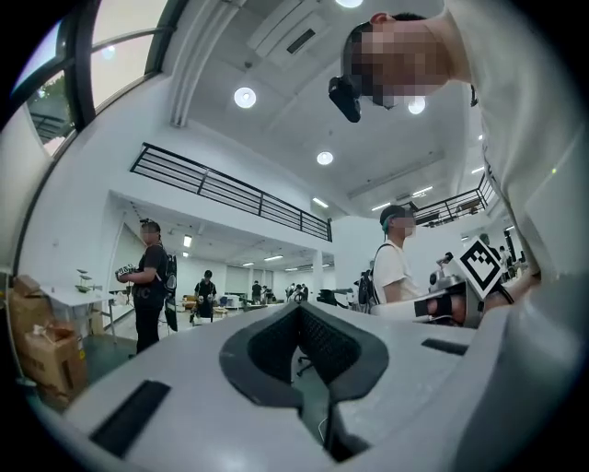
Need depth of the point at (317, 134) from the camera. A rough figure will do.
=> 4.3 m or so.
I'd like the distance from the camera to the point at (388, 132). A rough figure will do.
=> Approximately 3.9 m.
How much deeper does the point at (387, 159) sit in the image than the point at (252, 112)? A rough figure will do.
=> I'd say 1.6 m.
Give me the depth of the point at (311, 135). A rough figure will do.
=> 4.4 m from the camera.
Which is the more distant of the point at (205, 172) and the point at (240, 163)?
=> The point at (240, 163) is more distant.
